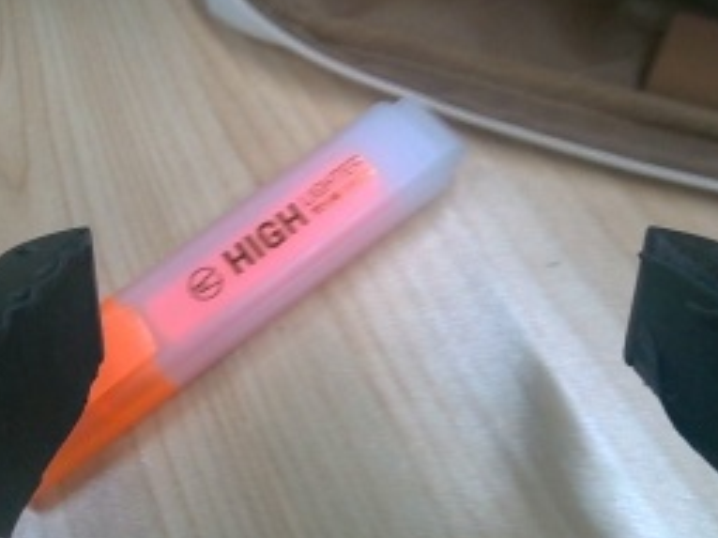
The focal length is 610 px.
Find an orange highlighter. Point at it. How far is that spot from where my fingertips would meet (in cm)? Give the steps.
Where the fingertips would meet: pixel (357, 254), depth: about 11.2 cm
Orange highlighter: pixel (277, 243), depth: about 12.9 cm
Forward = object depth - fingertip depth = 12.9 - 11.2 = 1.7 cm
Right of the fingertips: about -1.5 cm
Down from the fingertips: about -0.1 cm
Distance = sqrt(forward^2 + right^2 + down^2) = sqrt(1.7^2 + (-1.5)^2 + (-0.1)^2) = 2.3 cm
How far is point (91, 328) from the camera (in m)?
0.088
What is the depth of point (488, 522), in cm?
11.5
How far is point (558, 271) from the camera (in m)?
0.134
